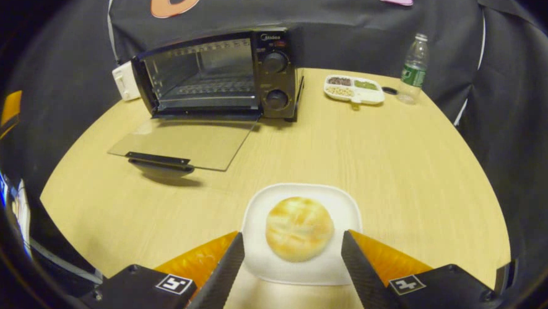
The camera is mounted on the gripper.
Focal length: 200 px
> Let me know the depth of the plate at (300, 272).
17 centimetres
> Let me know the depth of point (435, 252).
15 centimetres
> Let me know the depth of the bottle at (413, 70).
35 centimetres
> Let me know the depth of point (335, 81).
47 centimetres
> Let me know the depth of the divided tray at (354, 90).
43 centimetres
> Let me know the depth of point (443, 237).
16 centimetres
